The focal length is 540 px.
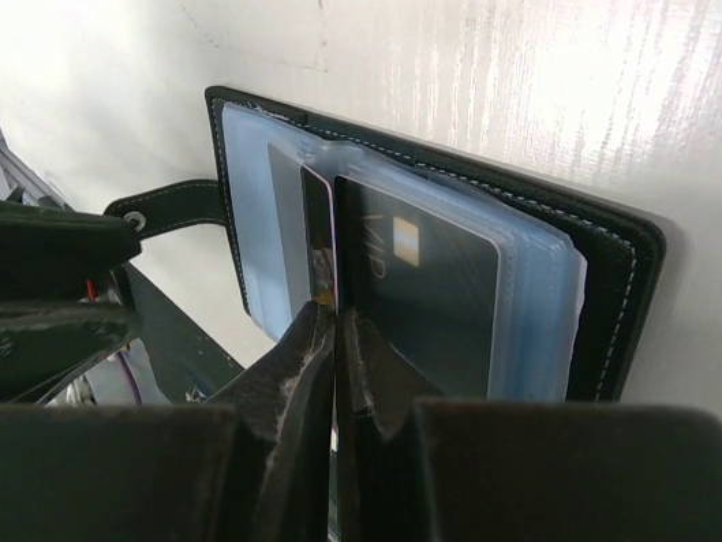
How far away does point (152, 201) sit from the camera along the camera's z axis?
211mm

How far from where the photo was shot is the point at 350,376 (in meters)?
0.092

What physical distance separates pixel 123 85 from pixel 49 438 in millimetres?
271

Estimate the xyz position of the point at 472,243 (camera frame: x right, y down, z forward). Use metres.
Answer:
(0.025, -0.006, 0.119)

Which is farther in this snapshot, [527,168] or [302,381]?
[527,168]

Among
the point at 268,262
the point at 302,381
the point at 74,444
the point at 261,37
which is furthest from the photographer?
the point at 268,262

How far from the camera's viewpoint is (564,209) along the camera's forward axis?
0.352ft

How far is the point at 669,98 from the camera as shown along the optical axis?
0.287ft

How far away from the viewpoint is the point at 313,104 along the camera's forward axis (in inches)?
6.15

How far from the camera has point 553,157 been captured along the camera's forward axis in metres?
0.107

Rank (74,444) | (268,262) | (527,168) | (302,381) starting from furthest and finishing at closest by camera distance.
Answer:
(268,262), (527,168), (302,381), (74,444)

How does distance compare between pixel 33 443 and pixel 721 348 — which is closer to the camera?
pixel 33 443

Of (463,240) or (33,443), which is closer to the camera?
(33,443)

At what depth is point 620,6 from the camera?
0.087 meters

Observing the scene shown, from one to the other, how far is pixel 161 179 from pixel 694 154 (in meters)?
0.244

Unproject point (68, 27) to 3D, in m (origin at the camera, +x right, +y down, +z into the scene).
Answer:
(-0.163, -0.136, 0.286)

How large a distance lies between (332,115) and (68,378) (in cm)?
12.7

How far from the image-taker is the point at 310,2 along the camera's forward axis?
0.139 metres

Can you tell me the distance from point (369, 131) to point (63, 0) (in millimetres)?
236

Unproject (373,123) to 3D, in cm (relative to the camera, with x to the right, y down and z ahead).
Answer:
(0.3, -3.9, 14.1)

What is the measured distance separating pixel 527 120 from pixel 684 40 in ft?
0.101

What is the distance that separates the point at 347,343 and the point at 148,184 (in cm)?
22.5

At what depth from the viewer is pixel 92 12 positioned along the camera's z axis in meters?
0.253
